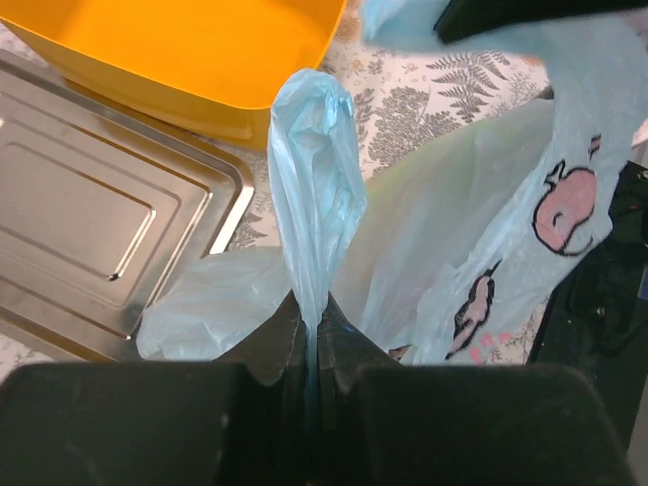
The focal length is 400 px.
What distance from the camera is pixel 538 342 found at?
42.3 centimetres

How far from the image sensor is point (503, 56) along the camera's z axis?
1.592ft

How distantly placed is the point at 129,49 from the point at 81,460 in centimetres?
52.0

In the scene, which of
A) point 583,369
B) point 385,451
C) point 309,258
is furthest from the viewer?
point 583,369

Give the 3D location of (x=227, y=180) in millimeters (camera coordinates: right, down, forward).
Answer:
(-96, -71, 429)

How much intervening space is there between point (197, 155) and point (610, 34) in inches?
14.37

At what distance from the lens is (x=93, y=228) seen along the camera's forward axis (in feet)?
1.350

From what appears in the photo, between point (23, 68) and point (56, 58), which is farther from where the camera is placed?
point (23, 68)

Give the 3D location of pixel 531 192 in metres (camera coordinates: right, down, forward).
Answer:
(0.092, -0.023, 0.169)

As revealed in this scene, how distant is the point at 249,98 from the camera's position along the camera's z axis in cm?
44.6

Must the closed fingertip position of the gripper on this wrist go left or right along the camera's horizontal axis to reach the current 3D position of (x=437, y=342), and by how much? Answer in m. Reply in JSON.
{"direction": "right", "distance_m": 0.050}

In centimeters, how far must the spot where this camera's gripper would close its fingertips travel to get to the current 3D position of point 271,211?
28.7

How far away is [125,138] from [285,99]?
1.231 feet

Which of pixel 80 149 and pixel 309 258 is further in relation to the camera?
pixel 80 149

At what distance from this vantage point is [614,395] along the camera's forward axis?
0.418 meters

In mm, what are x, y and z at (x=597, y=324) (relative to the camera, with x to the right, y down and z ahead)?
(308, 85, 429)

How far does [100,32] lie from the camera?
44.8 cm

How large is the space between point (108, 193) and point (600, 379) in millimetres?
562

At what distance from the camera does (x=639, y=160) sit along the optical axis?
47.3 centimetres

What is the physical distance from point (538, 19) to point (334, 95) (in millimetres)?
101

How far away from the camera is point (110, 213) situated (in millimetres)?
416

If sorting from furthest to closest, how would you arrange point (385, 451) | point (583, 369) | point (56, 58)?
point (583, 369)
point (56, 58)
point (385, 451)

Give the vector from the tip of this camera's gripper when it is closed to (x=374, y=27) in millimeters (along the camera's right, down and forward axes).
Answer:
(27, -115, 25)

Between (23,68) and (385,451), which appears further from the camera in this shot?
(23,68)

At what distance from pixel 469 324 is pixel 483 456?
14.7cm

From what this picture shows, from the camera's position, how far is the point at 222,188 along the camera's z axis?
428mm

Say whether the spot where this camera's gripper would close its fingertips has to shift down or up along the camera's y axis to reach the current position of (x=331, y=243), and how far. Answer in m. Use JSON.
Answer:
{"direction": "up", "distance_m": 0.019}
